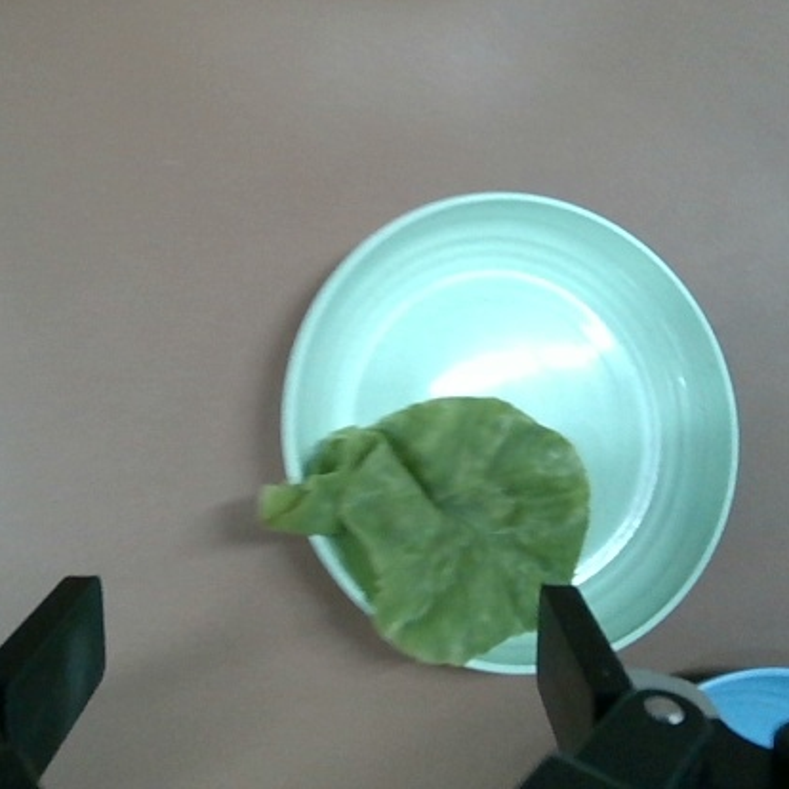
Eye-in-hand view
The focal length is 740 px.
Sideways distance, fingertips to the mint green plate near [517, 298]? [centimeters] Roughly is fine. Tell me briefly.

Looks like 8 cm to the right.

How far do the arm's fingertips sit from the green lettuce near [452, 504]? [centimeters] Roughly is fine. Tell me briefly.

About 15 cm from the green lettuce near [452, 504].

What is the remaining forward travel for the fingers to reach the mint green plate near [517, 298]? [centimeters] Roughly is fine. Tell me briefly.

Estimated 18 cm.

